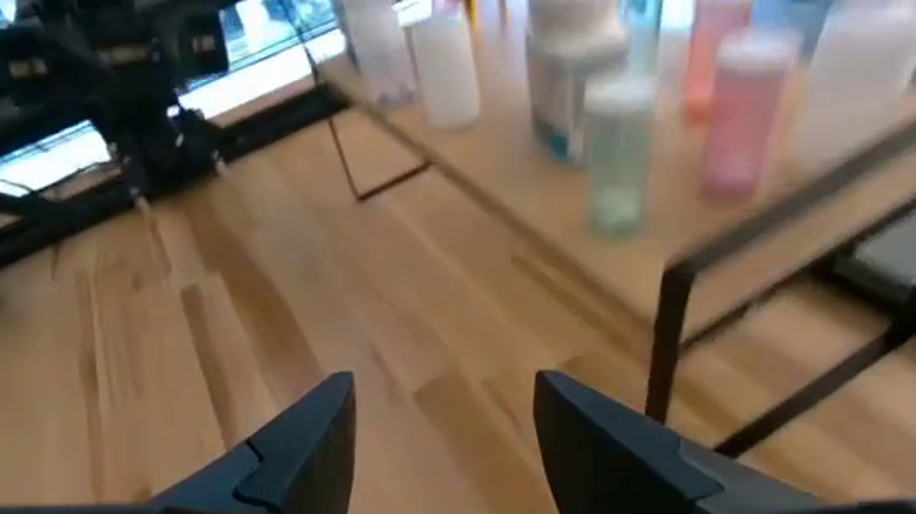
Do we move right or left to line up with the green-tinted vial near column 618, row 98? right
Is the white cap near column 760, row 50 on the left or right of the gripper as seen in the photo? right
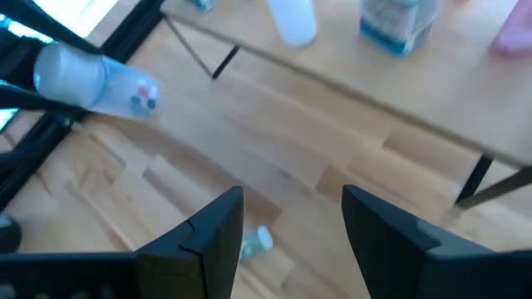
Do we move right or left to line up with the pink bottle? right
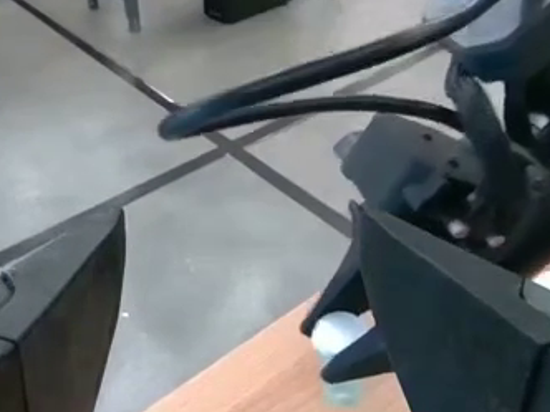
Do we move right or left to line up with the white cap near column 342, row 328? right
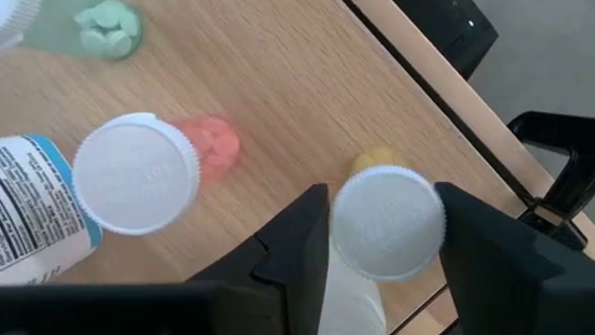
Do we move right or left to line up with the white cap near column 135, row 162? left
